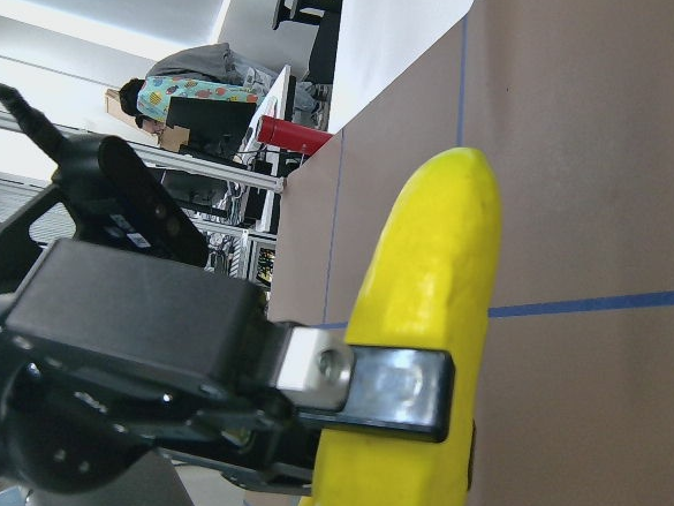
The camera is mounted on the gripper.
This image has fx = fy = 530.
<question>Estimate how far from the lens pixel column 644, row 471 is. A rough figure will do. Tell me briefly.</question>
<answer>37 centimeters.</answer>
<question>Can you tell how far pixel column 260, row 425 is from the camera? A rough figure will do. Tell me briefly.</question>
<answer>Roughly 15 centimeters from the viewpoint.</answer>
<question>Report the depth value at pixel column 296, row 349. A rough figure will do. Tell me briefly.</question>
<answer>Estimated at 13 centimeters.</answer>
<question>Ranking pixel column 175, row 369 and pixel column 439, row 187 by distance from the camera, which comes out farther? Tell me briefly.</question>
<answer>Looks like pixel column 439, row 187.</answer>
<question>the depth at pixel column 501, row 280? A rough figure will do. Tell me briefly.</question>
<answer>Somewhere near 54 centimeters.</answer>
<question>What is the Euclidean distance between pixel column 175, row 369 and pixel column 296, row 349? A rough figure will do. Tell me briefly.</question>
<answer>Roughly 3 centimeters.</answer>
